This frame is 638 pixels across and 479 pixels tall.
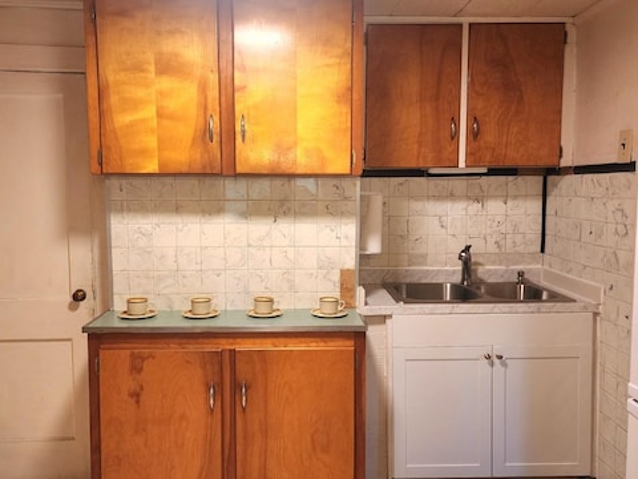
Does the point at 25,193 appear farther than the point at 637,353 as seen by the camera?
Yes

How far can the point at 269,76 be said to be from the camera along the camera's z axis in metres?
2.06

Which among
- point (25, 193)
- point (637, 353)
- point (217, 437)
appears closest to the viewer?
point (637, 353)

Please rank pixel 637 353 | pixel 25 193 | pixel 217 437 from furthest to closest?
pixel 25 193 → pixel 217 437 → pixel 637 353

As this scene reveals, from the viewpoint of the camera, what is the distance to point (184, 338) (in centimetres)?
199

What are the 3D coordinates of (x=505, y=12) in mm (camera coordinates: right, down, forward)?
(913, -1110, 2465)

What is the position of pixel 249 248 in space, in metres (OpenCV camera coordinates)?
(-0.32, 0.04, 2.29)

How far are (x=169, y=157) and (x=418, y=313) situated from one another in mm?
1305

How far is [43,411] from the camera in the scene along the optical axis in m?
2.48

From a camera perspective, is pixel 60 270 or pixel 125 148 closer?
pixel 125 148

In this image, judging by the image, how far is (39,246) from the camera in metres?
2.43

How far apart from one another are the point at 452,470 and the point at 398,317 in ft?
2.57

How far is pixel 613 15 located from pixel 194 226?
212 cm

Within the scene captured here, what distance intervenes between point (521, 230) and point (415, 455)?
4.52 ft

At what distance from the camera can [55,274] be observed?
2.44m

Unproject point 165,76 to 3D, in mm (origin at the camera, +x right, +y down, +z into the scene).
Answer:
(-632, -669, 2043)

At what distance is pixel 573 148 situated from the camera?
2.58 m

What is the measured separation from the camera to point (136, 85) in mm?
2039

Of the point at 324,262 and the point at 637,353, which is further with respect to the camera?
the point at 324,262

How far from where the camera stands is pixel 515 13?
249cm

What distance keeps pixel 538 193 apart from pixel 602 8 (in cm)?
96

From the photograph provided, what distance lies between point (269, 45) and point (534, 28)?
141cm

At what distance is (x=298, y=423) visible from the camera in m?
2.01
